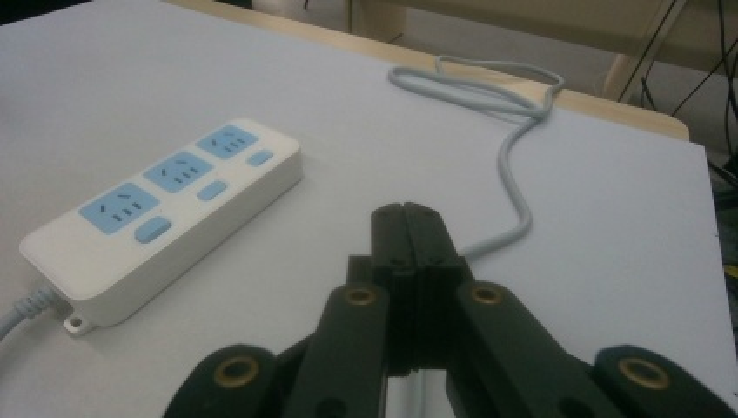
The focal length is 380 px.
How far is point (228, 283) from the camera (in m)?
0.225
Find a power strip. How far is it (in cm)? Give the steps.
Location: (164, 213)
Edge pixels: (57, 288), (300, 149)
Span in pixels = √((300 − 57)² + (288 − 149)²) = 280 px
Real span ≈ 16.0 cm
Depth = focal length × real span / span in pixels = 380 × 16.0 / 280 = 21.7 cm
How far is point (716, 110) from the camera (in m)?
1.766
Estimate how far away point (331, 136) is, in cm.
33.7
